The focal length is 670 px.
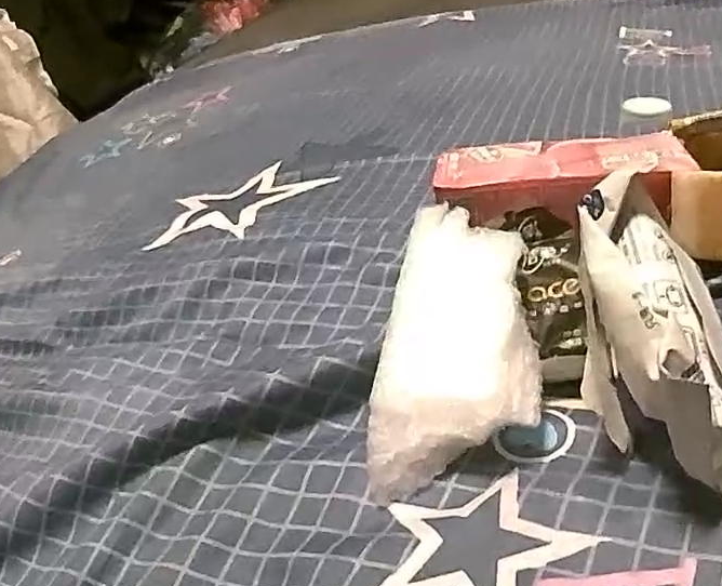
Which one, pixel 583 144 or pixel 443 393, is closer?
pixel 443 393

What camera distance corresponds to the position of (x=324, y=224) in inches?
15.64

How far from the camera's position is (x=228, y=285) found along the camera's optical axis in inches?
14.37

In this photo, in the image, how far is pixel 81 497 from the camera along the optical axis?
9.25 inches

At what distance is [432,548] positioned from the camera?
185 mm

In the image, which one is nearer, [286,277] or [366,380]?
[366,380]

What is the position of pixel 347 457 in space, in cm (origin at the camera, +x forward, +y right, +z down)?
(22.9, -0.5, 5.8)

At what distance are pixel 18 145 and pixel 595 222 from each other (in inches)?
52.38

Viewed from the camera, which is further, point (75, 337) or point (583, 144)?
point (75, 337)

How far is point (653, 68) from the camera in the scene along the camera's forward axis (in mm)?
543

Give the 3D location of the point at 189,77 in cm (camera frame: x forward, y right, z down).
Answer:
(107.5, -30.0, -37.4)

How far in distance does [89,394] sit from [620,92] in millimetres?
450

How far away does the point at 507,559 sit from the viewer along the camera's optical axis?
17.5 cm

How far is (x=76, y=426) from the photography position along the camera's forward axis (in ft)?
0.980

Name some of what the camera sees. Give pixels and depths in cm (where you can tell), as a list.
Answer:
- bed (154, 400)
- clear plastic bag (452, 347)
- pink box (547, 168): 31.7 cm
- crumpled white wrapper (667, 337): 17.1 cm

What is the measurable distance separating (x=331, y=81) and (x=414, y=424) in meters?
0.606

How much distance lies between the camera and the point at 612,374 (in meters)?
0.199

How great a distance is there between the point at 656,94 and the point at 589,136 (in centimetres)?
10.5
